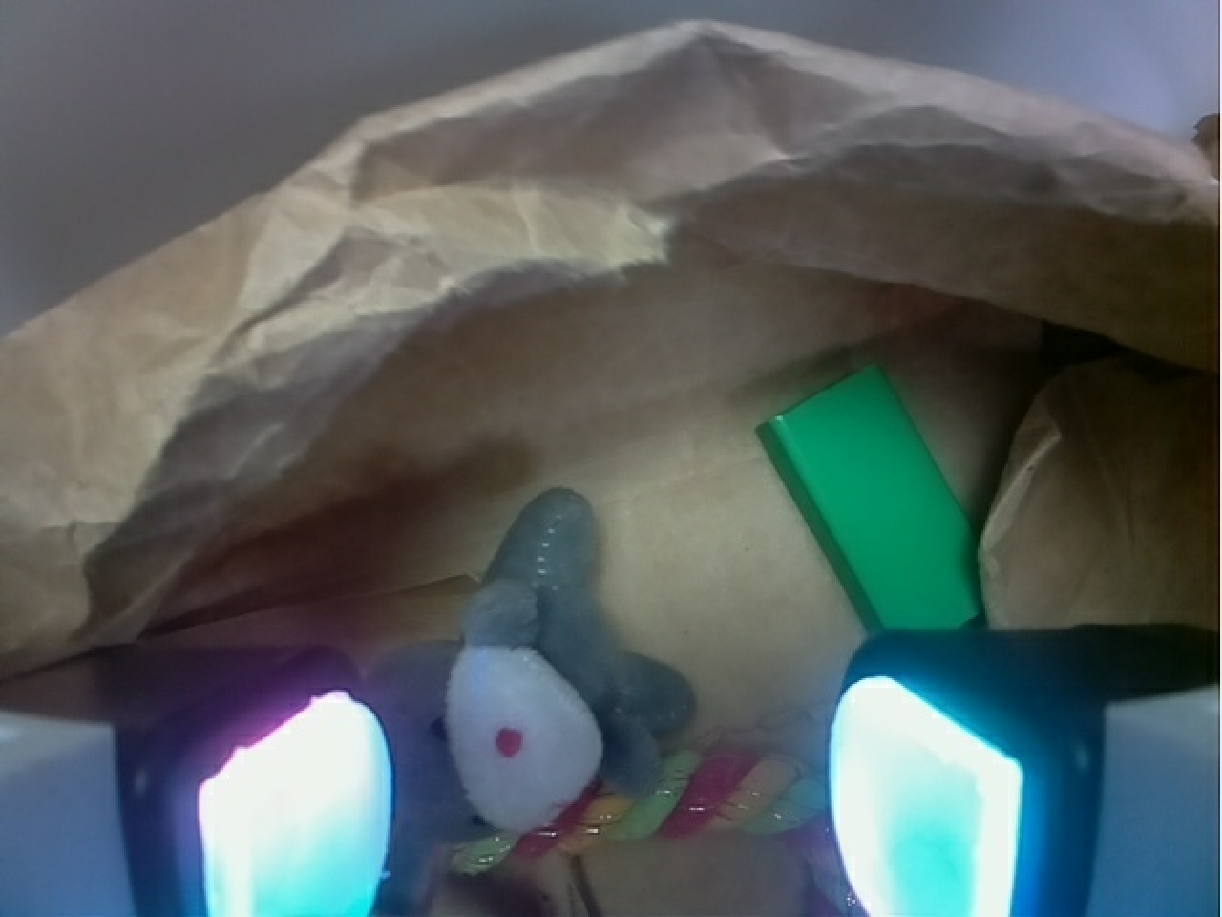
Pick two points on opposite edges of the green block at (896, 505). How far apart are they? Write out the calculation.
Physical size ~ 3.0 cm
Opposite edges: (823, 547), (944, 478)
Apparent size = sqrt((944 - 823)**2 + (547 - 478)**2) = 139 px
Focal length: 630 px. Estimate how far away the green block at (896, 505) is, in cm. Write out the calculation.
Distance from the camera = focal length * physical size / apparent size = 630 * 3.0 / 139 = 13.6 cm
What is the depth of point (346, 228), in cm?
5.8
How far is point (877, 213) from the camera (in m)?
0.090
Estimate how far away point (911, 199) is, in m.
0.085
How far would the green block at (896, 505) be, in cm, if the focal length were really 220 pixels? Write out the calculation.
Distance from the camera = focal length * physical size / apparent size = 220 * 3.0 / 139 = 4.7 cm
